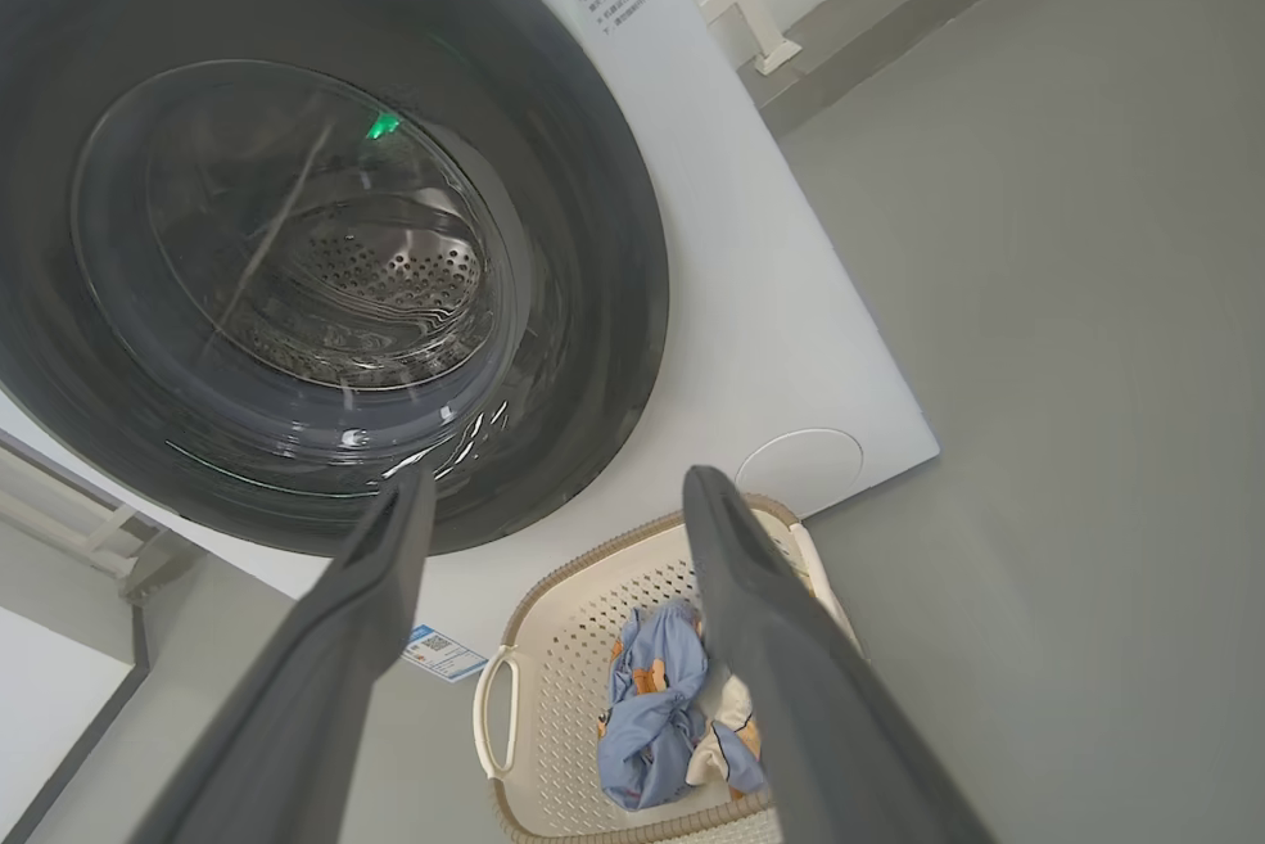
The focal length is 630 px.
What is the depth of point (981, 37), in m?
0.921
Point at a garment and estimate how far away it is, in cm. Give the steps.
Pixel: (659, 659)
Endpoints: (611, 700), (693, 708)
Span in pixels = √((693 − 611)² + (708 − 700)²) = 82 px
Actual span ≈ 7.0 cm
Depth = focal length × actual span ÷ span in pixels = 630 × 7.0 ÷ 82 = 53.8 cm
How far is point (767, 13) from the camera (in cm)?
112.0
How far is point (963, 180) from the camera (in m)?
0.770
